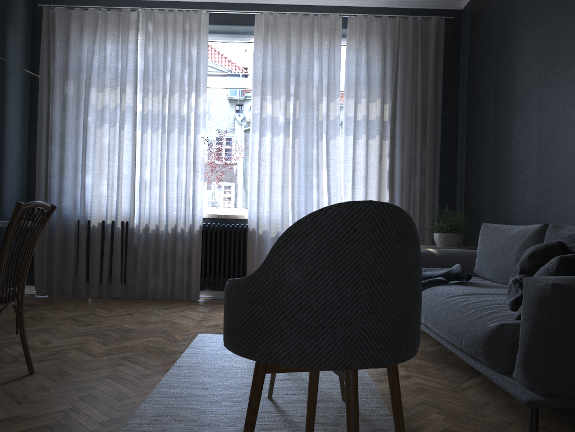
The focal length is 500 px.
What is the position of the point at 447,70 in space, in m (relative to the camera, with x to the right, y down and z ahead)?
(1.60, -1.53, 4.97)

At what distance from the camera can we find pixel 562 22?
3122 mm

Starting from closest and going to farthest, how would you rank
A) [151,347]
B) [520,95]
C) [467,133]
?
[151,347], [520,95], [467,133]

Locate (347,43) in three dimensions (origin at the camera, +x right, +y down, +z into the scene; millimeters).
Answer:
(582, -1741, 4798)

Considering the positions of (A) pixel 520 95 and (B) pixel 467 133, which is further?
(B) pixel 467 133

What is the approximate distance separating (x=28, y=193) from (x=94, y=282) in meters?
1.15

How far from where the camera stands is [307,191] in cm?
472

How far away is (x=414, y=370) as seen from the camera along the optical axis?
261 cm

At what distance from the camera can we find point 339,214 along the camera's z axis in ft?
4.22

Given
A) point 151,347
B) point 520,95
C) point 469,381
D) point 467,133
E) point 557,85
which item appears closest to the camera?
point 469,381

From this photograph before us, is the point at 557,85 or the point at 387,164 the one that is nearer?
the point at 557,85

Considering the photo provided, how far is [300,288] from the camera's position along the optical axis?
4.37 ft

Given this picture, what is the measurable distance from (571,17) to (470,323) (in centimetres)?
215

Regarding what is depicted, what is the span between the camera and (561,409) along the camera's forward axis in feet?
6.86

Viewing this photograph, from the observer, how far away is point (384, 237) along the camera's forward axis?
4.35 feet

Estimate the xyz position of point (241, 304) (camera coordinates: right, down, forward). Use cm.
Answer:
(-13, 23, 144)

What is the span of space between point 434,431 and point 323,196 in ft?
10.1

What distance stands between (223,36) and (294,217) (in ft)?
6.77

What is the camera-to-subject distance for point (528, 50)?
3571mm

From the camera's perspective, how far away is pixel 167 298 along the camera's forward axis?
4.77 meters

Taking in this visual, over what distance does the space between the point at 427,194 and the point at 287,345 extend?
3.70 meters

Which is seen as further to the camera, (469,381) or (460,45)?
(460,45)

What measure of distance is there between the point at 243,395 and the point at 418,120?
3.44 metres
